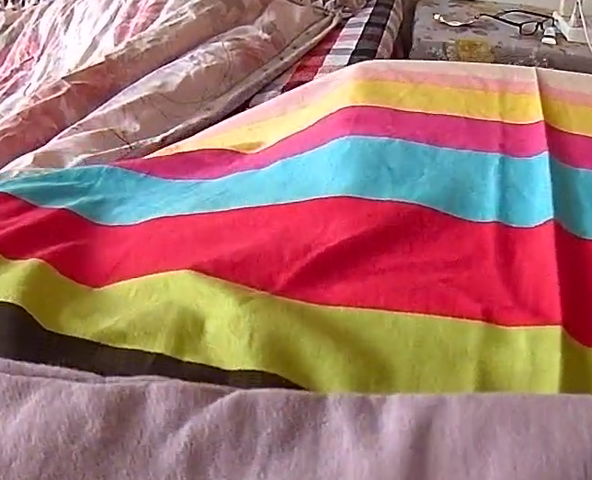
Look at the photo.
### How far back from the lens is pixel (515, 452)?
13.6 centimetres

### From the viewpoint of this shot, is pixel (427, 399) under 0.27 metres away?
yes

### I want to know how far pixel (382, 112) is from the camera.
34.0 centimetres

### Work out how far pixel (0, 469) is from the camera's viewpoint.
14.3 centimetres

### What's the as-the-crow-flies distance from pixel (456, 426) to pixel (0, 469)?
13.4 centimetres

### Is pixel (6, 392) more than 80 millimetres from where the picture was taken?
yes

